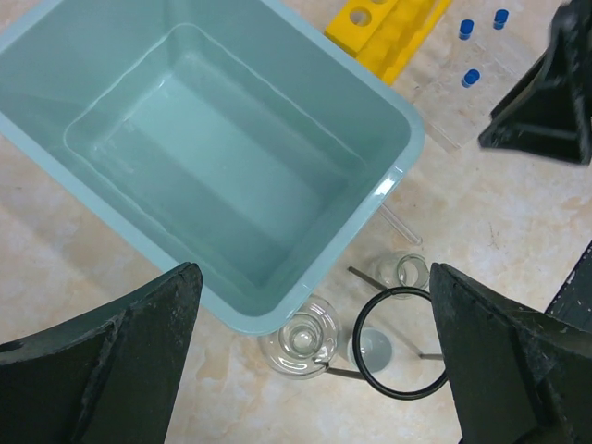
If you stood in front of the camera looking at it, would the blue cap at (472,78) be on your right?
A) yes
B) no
B) no
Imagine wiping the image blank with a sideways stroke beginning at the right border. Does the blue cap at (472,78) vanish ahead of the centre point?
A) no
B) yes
B) yes
